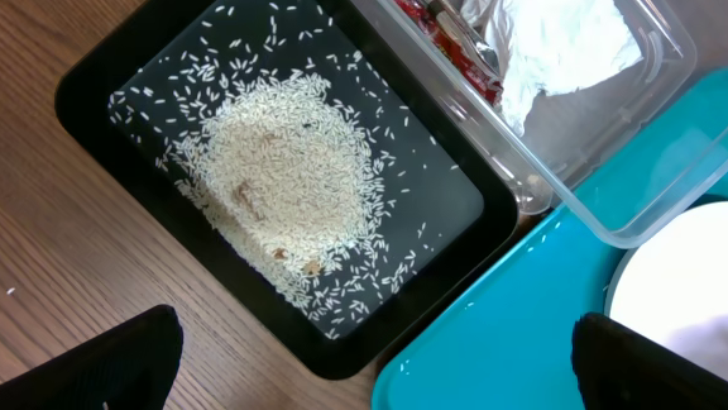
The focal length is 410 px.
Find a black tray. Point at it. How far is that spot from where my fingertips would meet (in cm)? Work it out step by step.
Where the fingertips would meet: pixel (375, 329), depth ≈ 9.5 cm
Black tray: pixel (334, 358), depth ≈ 31.1 cm
Forward = object depth - fingertip depth = 31.1 - 9.5 = 21.6 cm
Right of the fingertips ≈ -3.3 cm
Down from the fingertips ≈ 9.9 cm
Distance = sqrt(forward^2 + right^2 + down^2) = sqrt(21.6^2 + (-3.3)^2 + 9.9^2) = 24.0 cm
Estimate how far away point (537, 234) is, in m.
0.32
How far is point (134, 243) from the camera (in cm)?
30.7
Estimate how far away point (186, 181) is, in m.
0.30
